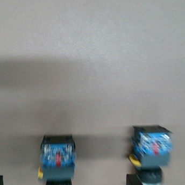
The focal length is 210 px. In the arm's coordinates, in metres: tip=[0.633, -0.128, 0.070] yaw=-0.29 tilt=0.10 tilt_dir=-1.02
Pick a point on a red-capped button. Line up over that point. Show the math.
Red-capped button: pixel (58, 175)
Where the gripper would land: (63, 154)
Gap right in the image ≈ -0.006 m
Gap up in the image ≈ -0.022 m
Image right, in the arm's axes = (cos(yaw), sin(yaw)) = (cos(-0.29), sin(-0.29)) = (0.958, -0.286)
Image up, in the arm's axes = (-sin(yaw), cos(yaw)) = (0.286, 0.958)
Move = gap right · image right + gap up · image up = -0.006 · (0.958, -0.286) + (-0.022) · (0.286, 0.958) = (-0.012, -0.019) m
Target = tip + move = (0.633, -0.128) + (-0.012, -0.019) = (0.621, -0.147) m
Distance to move = √((-0.012)² + (-0.019)²) = 0.022 m
Lined up before the move (within 0.02 m)? 0.022 ≥ 0.02, so no
